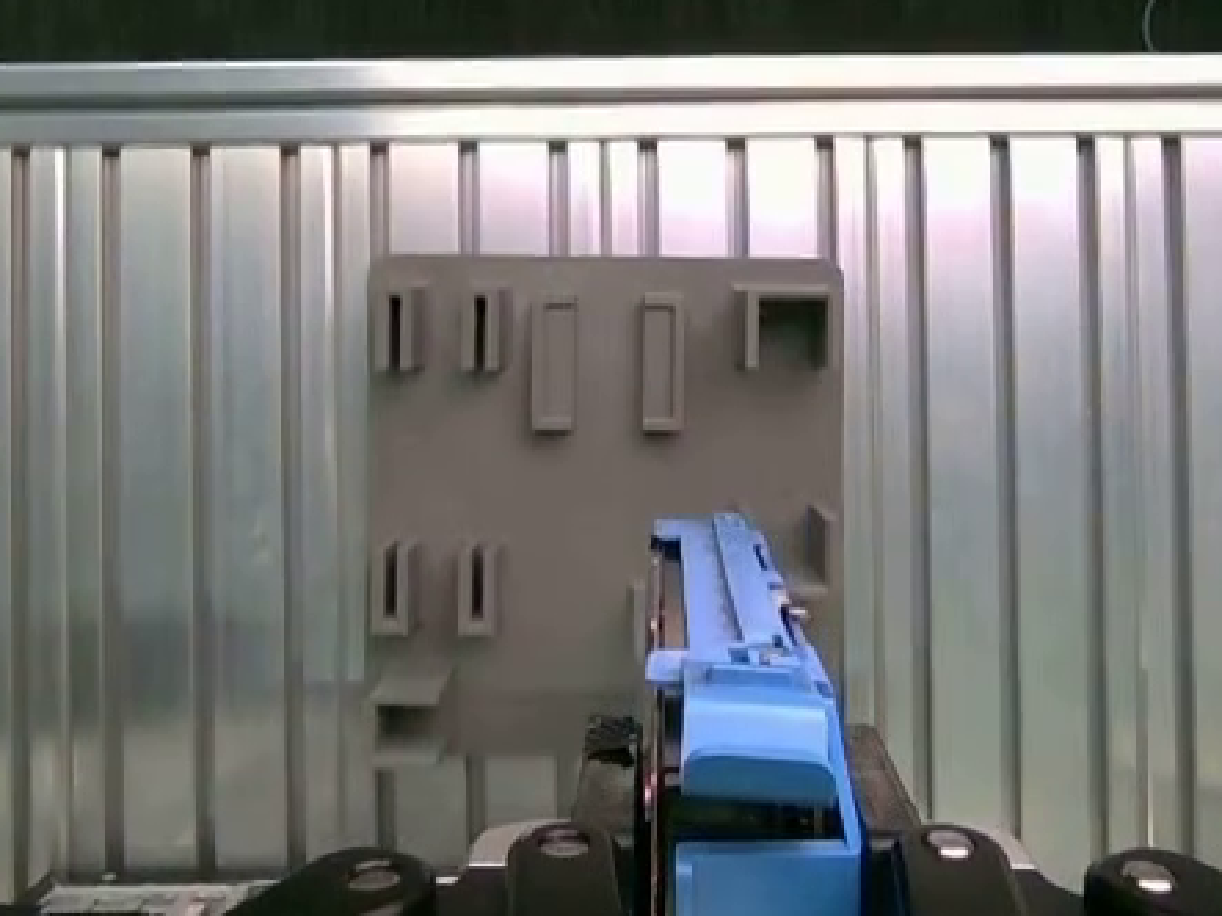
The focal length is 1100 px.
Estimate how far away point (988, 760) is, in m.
0.487
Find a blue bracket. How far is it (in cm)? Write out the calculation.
Pixel: (762, 732)
Edges: (681, 744), (843, 728)
Size in the image = √((843 − 681)² + (744 − 728)²) = 163 px
True size ≈ 1.9 cm
Depth = focal length × true size ÷ size in the image = 1100 × 1.9 ÷ 163 = 12.8 cm
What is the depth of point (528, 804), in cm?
48.0
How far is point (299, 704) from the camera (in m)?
0.479
